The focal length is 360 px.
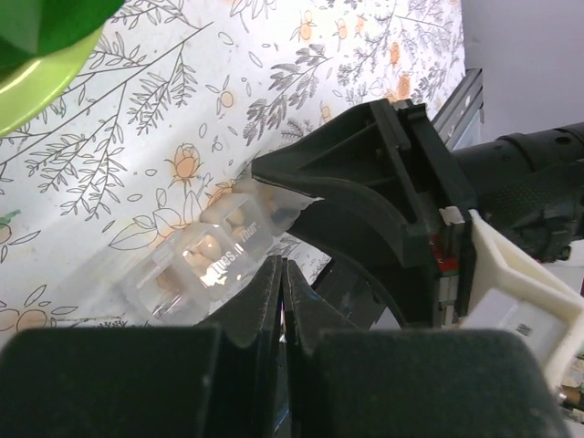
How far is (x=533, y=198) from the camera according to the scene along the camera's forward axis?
6.17 inches

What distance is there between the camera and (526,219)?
159mm

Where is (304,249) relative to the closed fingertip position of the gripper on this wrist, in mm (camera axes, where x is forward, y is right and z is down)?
(141, 17, 4)

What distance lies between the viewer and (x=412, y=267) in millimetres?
194

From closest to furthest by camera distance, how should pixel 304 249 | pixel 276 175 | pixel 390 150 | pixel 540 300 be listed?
1. pixel 540 300
2. pixel 390 150
3. pixel 276 175
4. pixel 304 249

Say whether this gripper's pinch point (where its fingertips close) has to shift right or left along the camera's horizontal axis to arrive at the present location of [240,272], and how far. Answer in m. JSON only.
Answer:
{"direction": "left", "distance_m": 0.026}

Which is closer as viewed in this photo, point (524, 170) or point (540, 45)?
point (524, 170)

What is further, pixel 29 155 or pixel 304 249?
pixel 304 249

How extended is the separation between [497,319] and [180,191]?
0.524 ft

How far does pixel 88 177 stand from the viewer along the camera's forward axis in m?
0.162

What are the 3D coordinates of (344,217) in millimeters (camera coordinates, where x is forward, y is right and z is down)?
(230, 38, -3)

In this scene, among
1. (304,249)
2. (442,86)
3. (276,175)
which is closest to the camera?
(276,175)

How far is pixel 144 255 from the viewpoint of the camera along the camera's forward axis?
188 mm

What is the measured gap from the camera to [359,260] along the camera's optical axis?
207 millimetres

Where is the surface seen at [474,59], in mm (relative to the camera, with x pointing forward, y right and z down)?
(528, 283, -243)

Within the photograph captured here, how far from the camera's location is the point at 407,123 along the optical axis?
18.5 cm

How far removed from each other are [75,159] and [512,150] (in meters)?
0.200

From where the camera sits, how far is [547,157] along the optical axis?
160 mm

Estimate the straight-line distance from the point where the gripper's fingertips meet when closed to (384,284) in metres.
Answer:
0.073

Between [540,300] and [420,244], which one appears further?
[420,244]

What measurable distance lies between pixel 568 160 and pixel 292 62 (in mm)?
173

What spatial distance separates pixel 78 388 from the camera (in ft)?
0.099

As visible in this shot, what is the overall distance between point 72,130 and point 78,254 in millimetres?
55

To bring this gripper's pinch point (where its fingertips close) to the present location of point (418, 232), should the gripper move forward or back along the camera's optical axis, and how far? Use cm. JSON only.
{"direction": "back", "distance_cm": 1.9}

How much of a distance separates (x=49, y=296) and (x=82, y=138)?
0.072 m

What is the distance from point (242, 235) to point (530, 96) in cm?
53.6

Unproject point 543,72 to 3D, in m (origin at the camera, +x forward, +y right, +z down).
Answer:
(0.495, 0.362, -0.210)
